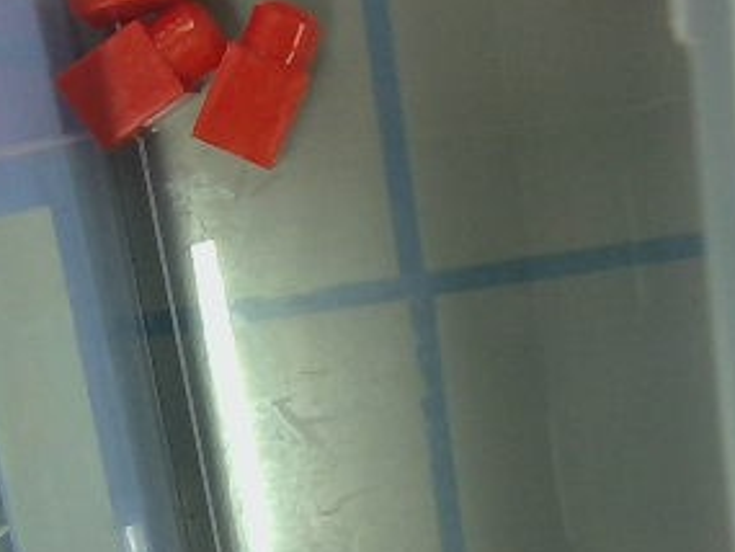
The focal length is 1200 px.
d(the surface at [493, 380], the blocks at [166, 47]): 17.8 centimeters
depth to the blocks at [166, 47]: 42.8 centimeters
distance camera to the surface at [550, 78]: 46.0 centimeters
distance camera to the surface at [692, 254]: 46.9 centimeters
lens-to-surface at [493, 380] distance: 47.6 centimeters
the surface at [630, 429] distance from viewpoint: 47.8 centimeters
